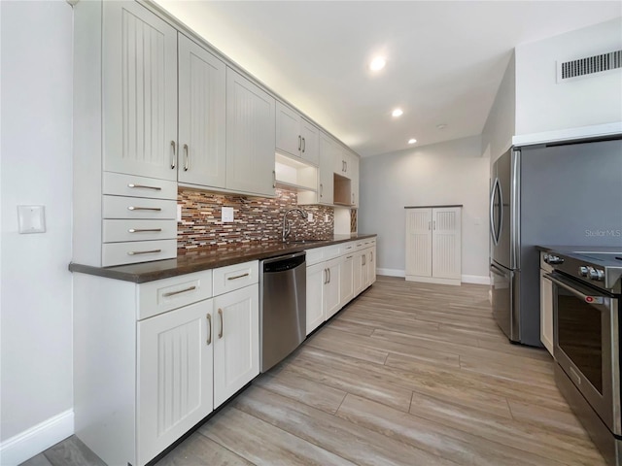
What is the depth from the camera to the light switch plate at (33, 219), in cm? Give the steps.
Edge pixels: (31, 205), (31, 233)
True size across the view ≈ 13.8 cm
Size in pixels = 233 - 205 = 28 px
Focal length ≈ 260 px
Depth = focal length · true size / size in pixels = 260 · 13.8 / 28 = 128.1 cm
